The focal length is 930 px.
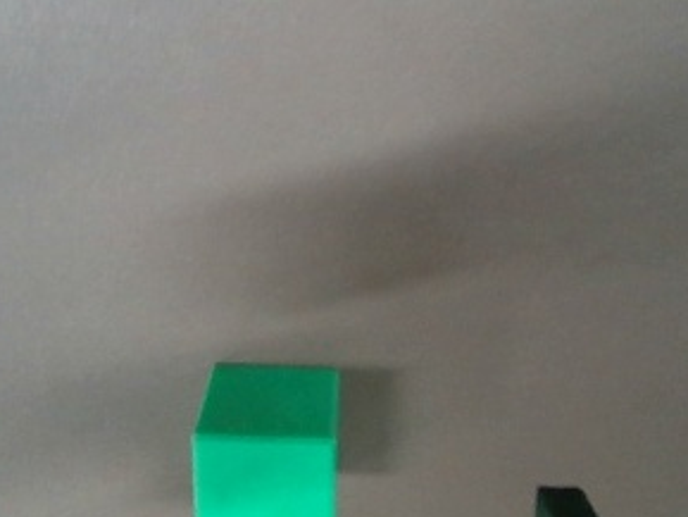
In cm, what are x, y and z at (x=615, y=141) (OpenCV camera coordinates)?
(6.4, -2.8, 21.9)

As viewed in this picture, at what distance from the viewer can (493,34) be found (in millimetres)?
209

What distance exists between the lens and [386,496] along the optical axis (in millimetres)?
257

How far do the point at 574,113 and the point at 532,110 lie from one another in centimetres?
1.0

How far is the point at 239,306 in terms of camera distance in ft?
0.775

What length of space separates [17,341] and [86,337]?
0.019 metres

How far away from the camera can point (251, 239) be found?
0.229 m

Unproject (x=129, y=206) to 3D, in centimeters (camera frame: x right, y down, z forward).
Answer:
(-5.3, -1.3, 22.7)

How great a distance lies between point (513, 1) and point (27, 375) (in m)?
0.156

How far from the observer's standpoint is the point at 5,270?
0.235 metres

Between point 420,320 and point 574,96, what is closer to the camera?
point 574,96

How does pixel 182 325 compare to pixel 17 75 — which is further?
pixel 182 325

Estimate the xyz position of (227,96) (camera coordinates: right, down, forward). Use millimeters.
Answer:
(-28, -38, 216)

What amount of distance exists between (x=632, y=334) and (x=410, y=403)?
0.059 meters

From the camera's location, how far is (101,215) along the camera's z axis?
0.228 metres

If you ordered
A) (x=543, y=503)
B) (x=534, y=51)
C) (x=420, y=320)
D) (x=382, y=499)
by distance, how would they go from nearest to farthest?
(x=543, y=503)
(x=534, y=51)
(x=420, y=320)
(x=382, y=499)

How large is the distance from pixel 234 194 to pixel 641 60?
0.331 ft

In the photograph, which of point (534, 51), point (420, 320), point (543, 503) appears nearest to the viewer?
point (543, 503)

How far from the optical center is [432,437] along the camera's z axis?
24.9cm

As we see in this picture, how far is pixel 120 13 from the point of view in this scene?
0.687 feet

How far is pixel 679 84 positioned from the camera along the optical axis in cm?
21.3

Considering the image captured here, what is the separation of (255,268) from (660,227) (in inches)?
3.94

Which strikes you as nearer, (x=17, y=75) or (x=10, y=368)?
(x=17, y=75)
